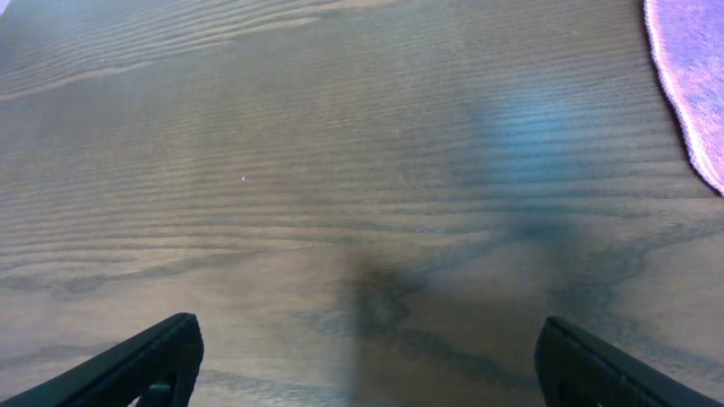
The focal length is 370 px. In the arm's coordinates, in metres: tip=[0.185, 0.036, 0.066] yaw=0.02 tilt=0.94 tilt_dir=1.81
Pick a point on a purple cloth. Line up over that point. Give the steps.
Purple cloth: pixel (684, 22)
Going straight down, the gripper lands at: (409, 353)
Offset right in the image: about 0.149 m
Offset up in the image: about 0.155 m
Image right, in the arm's axes = (cos(yaw), sin(yaw)) = (cos(0.02), sin(0.02)) = (1.000, 0.020)
Image up, in the arm's axes = (-sin(yaw), cos(yaw)) = (-0.020, 1.000)
Move = offset right * image right + offset up * image up = 0.149 * (1.000, 0.020) + 0.155 * (-0.020, 1.000) = (0.146, 0.158) m
New position = tip + move = (0.185, 0.036) + (0.146, 0.158) = (0.331, 0.194) m
Length of the move = sqrt(0.146^2 + 0.158^2) = 0.215 m
Lined up already (within 0.02 m)? 0.215 >= 0.02, so no
